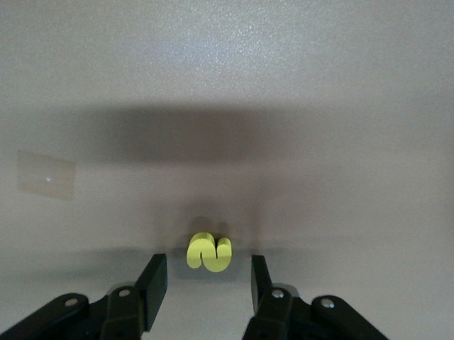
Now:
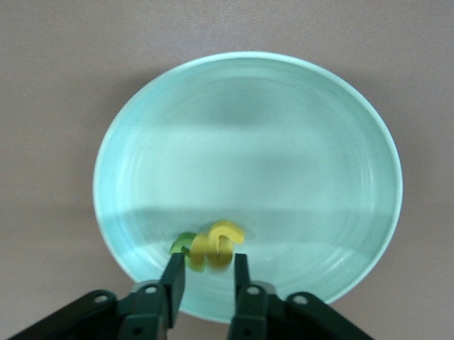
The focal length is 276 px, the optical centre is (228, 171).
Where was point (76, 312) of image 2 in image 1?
on the gripper
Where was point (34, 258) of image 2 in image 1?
[352, 262]
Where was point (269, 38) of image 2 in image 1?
out of view
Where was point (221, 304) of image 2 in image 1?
out of view
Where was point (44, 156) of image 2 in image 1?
[435, 102]
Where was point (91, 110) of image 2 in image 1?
out of view
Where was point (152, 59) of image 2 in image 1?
out of view
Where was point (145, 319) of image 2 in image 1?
on the gripper
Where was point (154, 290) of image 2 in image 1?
on the gripper
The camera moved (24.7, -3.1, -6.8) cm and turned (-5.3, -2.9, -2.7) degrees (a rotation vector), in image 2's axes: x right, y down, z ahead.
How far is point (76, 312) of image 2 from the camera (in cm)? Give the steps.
Match in image 1: it moves with the camera, so can't triangulate
Depth by eye ≈ 9.9 cm
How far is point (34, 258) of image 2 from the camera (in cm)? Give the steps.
Match in image 1: (352, 262)
Lens distortion: small
Without the rotation = (352, 262) rotated by (5.3, 2.9, 2.7) degrees = (362, 242)
Shift in x = 362 - 34 = 328 px
Pixels from centre = 362 - 228 = 134 px
Depth = (focal length × move right - pixels from centre × move ahead) / shift = (276 × 24.7 - 134 × (-6.8)) / 328 = (6817.2 - (-911.2)) / 328 = 7728.4 / 328 = 23.6 cm
